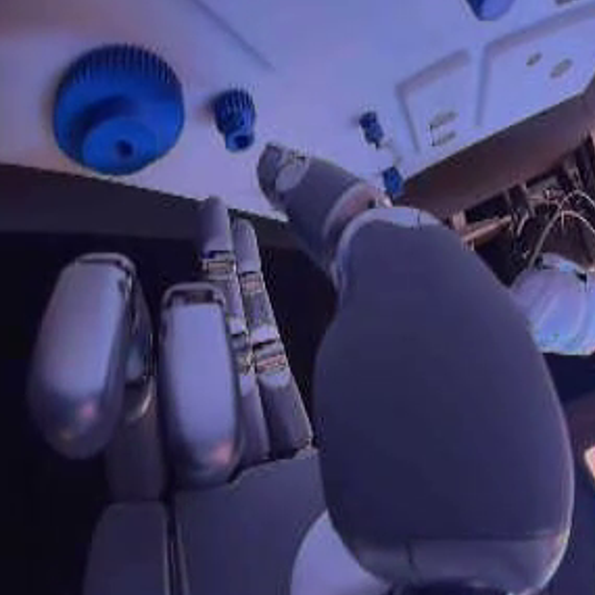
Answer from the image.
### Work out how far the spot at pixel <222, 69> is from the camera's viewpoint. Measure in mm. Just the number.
112

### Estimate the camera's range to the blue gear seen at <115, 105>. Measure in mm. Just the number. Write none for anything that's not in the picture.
89

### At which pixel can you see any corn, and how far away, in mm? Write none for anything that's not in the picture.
none

